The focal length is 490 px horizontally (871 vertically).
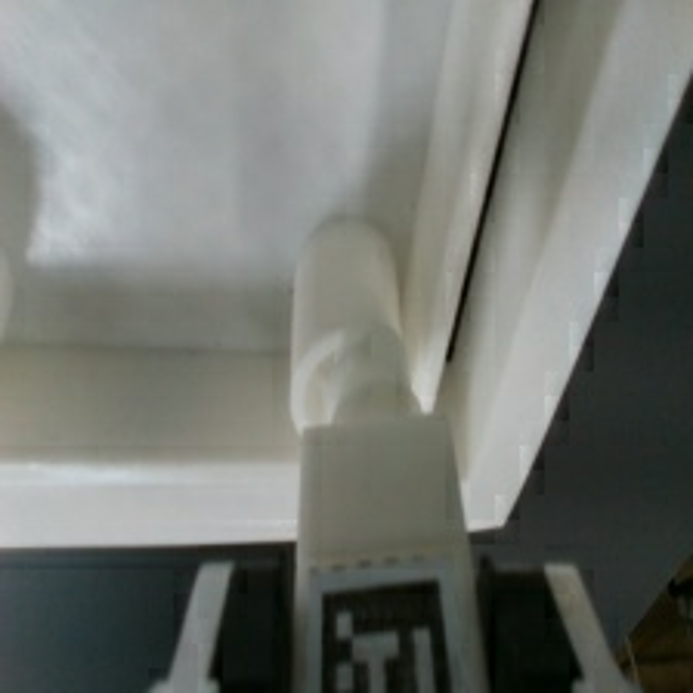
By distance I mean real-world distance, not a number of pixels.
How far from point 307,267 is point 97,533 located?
8.7 centimetres

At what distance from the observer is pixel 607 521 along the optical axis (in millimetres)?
239

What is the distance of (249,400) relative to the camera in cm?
15.8

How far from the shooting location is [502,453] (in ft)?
0.518

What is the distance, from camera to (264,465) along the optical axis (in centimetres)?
15.1

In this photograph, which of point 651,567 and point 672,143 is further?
point 651,567

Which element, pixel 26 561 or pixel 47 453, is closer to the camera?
pixel 47 453

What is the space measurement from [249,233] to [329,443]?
0.234 feet

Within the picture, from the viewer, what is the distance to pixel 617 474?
223 mm

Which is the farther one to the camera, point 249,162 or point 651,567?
point 651,567

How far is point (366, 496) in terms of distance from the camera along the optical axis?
0.080 meters

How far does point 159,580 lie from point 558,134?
20.4 centimetres

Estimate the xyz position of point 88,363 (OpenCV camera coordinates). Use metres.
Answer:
(-0.084, 0.004, 0.156)

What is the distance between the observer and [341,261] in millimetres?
138

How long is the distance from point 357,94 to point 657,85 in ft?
0.221

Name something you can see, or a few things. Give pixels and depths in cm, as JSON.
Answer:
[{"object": "leg", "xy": [344, 286], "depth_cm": 13.4}]

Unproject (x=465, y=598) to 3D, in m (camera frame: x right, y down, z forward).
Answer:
(0.017, 0.022, 0.073)

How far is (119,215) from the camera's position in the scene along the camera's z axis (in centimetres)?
13.8
